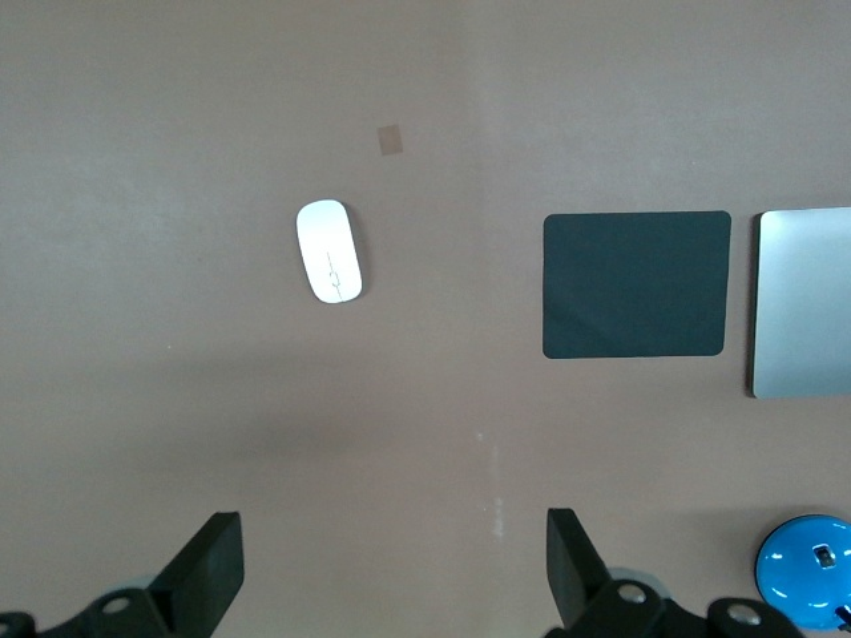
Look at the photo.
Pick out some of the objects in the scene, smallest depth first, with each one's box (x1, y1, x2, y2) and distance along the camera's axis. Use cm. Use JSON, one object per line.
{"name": "white computer mouse", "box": [297, 199, 363, 303], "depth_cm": 56.5}
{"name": "black mouse pad", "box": [543, 211, 731, 359], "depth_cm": 57.7}
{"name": "silver laptop", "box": [751, 207, 851, 399], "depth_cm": 58.0}
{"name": "blue round object", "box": [755, 516, 851, 630], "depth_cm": 60.7}

